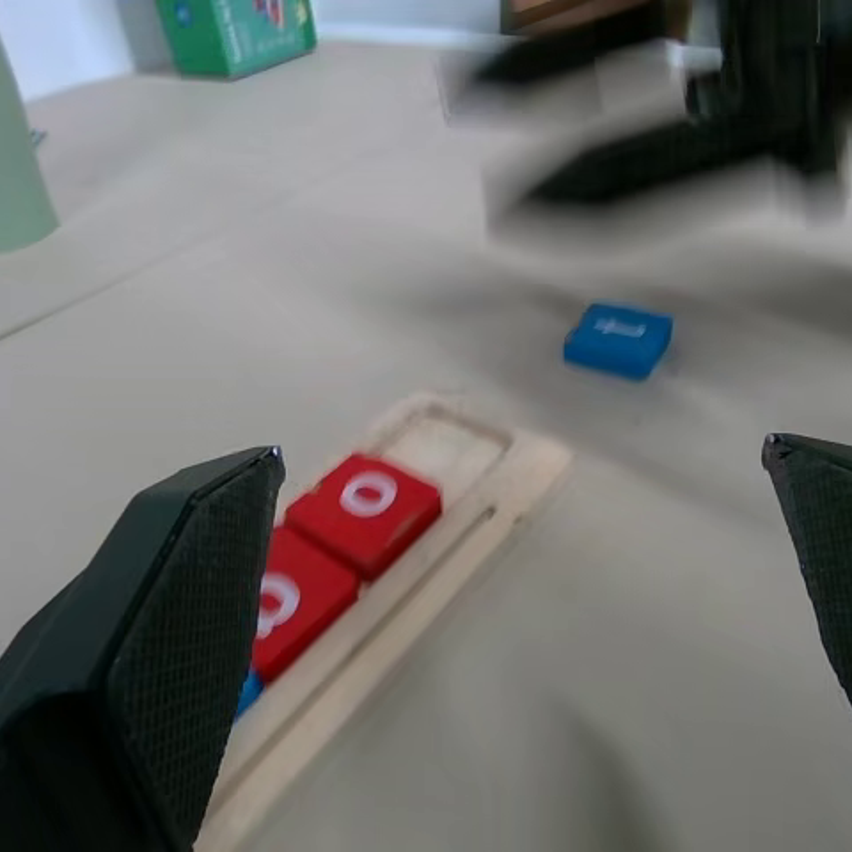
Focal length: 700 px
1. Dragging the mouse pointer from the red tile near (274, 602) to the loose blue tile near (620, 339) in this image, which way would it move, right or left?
Right
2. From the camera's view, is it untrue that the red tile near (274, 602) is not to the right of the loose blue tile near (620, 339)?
No
